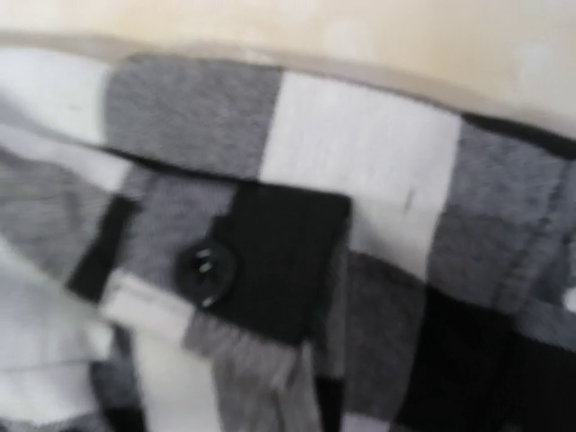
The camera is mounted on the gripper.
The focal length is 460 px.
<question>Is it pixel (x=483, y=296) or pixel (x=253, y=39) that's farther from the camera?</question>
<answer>Pixel (x=253, y=39).</answer>
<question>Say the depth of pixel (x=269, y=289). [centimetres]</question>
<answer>About 9.2cm.</answer>
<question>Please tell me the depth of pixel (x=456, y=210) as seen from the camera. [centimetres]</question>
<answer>About 9.2cm.</answer>
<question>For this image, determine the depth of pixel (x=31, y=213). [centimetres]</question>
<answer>About 9.6cm.</answer>
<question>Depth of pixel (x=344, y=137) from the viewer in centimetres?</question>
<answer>About 9.6cm.</answer>
